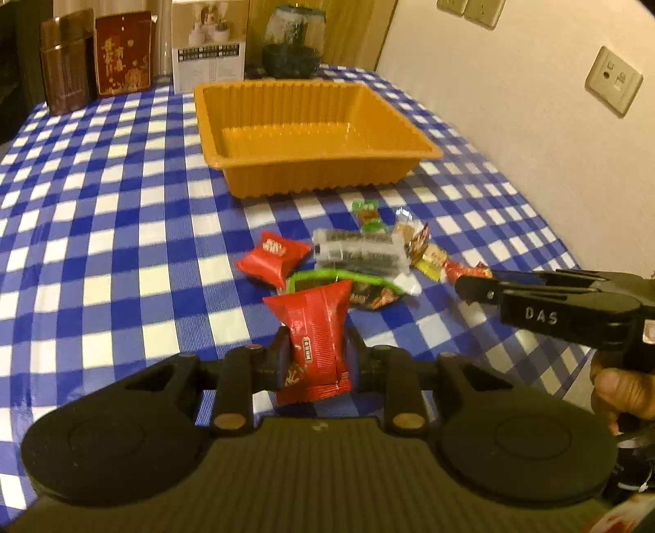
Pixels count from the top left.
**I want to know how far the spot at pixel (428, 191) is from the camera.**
38.9 cm

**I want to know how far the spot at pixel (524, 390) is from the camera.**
6.2 cm

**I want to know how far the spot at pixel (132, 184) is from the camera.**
29.5 cm

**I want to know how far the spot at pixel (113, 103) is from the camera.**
40.8 cm

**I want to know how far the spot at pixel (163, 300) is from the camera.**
22.2 cm

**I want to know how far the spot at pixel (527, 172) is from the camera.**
44.2 cm

